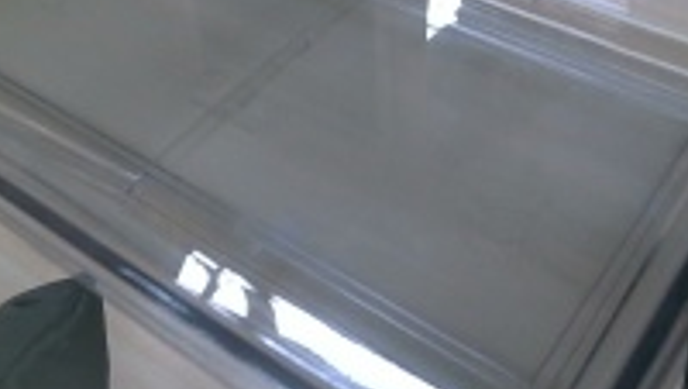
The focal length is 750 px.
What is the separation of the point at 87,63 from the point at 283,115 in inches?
2.79

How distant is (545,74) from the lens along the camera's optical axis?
22.9 cm

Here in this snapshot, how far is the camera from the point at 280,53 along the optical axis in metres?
0.240

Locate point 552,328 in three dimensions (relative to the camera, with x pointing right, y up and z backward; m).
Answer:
(0.048, -0.031, -0.171)

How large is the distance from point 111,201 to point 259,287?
0.052 metres

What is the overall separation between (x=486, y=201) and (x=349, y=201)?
1.42 inches

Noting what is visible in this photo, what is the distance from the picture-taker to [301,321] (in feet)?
0.576

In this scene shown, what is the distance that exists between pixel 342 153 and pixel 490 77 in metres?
0.053

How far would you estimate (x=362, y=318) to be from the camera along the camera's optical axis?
0.175 meters

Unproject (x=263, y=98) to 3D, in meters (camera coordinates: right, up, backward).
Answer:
(-0.024, 0.028, -0.227)

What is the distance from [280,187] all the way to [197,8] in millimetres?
88

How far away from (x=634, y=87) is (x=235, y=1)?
0.430ft

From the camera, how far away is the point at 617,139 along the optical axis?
0.689 ft

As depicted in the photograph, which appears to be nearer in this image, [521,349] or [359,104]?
[521,349]

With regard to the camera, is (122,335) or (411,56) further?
(411,56)

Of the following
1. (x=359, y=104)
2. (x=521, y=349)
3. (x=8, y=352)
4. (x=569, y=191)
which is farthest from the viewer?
(x=359, y=104)

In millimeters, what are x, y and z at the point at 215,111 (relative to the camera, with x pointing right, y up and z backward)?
(-38, 24, -225)

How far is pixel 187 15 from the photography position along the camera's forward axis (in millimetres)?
256

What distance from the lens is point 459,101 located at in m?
0.222

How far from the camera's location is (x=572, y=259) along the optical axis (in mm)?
183

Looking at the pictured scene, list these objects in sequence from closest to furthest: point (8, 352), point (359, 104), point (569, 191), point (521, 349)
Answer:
point (8, 352)
point (521, 349)
point (569, 191)
point (359, 104)

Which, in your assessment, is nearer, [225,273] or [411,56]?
[225,273]

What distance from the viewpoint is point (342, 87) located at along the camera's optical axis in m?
0.228
